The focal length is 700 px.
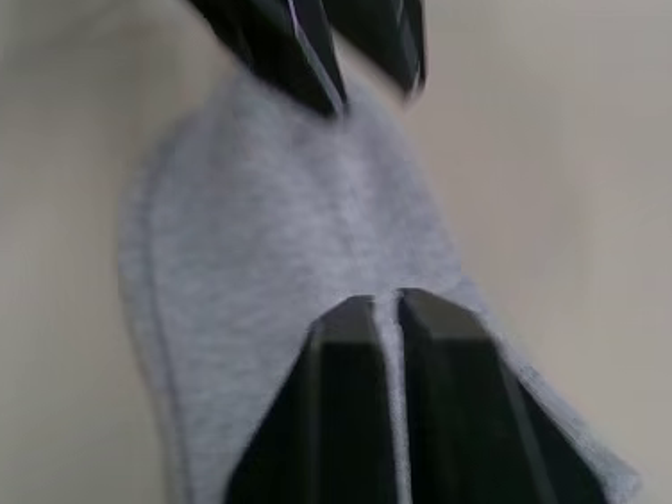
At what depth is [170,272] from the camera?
179 mm

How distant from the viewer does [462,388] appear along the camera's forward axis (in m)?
0.07

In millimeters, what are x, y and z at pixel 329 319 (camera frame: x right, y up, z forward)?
(-1, -8, 85)

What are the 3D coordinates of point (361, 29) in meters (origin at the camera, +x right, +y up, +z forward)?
(0.005, 0.043, 0.134)

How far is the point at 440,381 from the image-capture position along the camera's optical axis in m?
0.07

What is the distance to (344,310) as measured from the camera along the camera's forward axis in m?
0.09

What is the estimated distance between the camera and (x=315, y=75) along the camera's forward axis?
122mm

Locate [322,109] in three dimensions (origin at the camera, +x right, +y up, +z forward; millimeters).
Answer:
(-2, 26, 128)

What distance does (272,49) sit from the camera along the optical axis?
12.1 centimetres

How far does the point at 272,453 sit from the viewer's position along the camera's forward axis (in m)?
0.07

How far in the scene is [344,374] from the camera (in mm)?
72

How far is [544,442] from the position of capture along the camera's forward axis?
6.6cm
